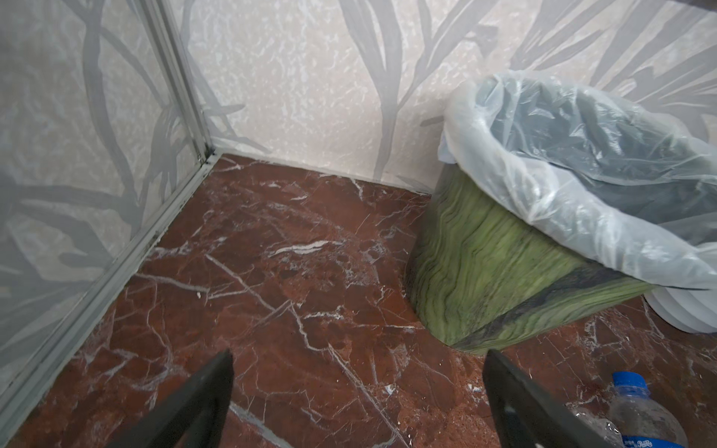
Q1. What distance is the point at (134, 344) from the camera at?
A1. ~303 mm.

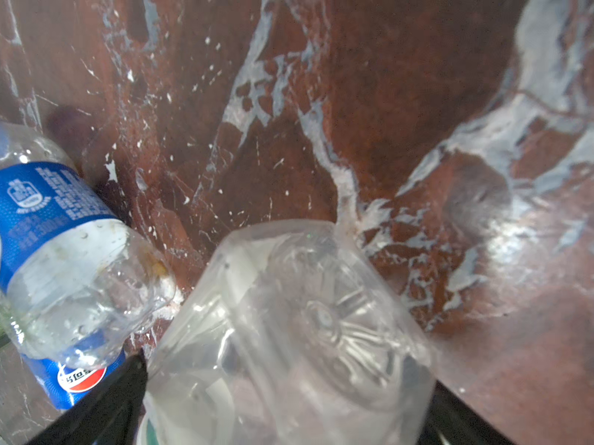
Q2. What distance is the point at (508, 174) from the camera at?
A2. ~85 mm.

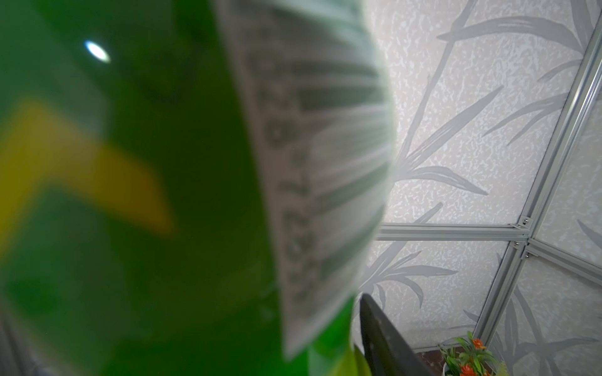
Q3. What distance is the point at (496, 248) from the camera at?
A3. ~615 mm.

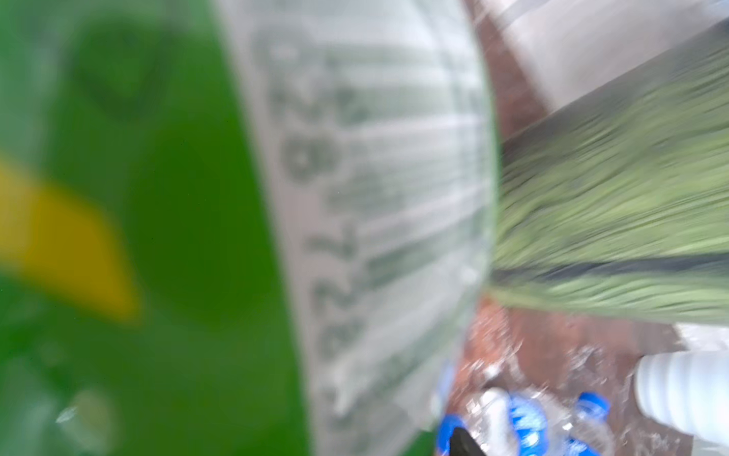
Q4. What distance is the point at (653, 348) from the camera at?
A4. ~613 mm.

